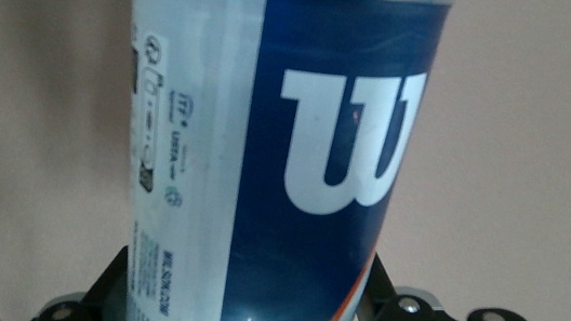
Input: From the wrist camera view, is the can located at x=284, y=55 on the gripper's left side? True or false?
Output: false
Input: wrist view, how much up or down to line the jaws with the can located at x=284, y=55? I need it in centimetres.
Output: It's 7.9 centimeters up.
